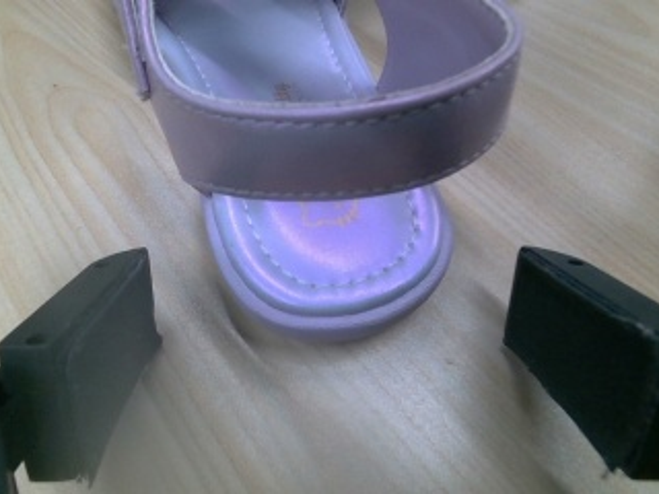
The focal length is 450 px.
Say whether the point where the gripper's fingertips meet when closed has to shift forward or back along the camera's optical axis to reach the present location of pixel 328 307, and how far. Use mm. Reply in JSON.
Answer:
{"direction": "back", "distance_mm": 23}

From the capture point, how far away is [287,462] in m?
0.089

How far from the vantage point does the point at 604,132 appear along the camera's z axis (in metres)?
0.138

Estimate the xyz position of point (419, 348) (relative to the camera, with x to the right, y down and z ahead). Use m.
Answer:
(0.020, 0.023, 0.102)

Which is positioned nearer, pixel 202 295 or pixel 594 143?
pixel 202 295

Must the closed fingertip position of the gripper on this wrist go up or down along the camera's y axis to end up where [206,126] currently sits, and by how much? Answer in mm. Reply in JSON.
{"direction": "up", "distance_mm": 24}

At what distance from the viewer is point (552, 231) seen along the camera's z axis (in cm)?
12.0

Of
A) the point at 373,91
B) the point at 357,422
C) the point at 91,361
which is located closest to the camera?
the point at 91,361

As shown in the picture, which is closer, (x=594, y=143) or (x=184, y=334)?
(x=184, y=334)

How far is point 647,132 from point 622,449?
0.109m

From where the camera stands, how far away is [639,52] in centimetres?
15.7

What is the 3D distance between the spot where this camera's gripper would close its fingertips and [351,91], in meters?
0.050

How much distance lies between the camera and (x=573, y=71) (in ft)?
0.496

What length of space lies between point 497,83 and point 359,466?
7.3cm

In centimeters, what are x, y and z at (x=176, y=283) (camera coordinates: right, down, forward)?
(-3.7, 0.9, 10.5)

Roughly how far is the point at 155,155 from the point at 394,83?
6.8 cm

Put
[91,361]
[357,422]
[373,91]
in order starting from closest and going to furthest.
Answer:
[91,361] → [357,422] → [373,91]

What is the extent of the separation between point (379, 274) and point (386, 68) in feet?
0.176

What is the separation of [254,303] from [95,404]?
0.036m

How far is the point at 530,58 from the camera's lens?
15.3 cm

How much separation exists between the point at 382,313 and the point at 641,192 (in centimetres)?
8.7

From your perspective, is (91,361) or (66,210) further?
(66,210)

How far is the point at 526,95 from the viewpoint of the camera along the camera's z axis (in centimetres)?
14.4

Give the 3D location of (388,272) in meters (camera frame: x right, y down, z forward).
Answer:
(0.012, 0.005, 0.094)

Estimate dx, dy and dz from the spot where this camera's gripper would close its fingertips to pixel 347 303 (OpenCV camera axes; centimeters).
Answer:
(0.4, 0.5, -2.3)

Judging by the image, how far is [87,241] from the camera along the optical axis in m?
0.109

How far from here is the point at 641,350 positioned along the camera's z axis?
0.205ft
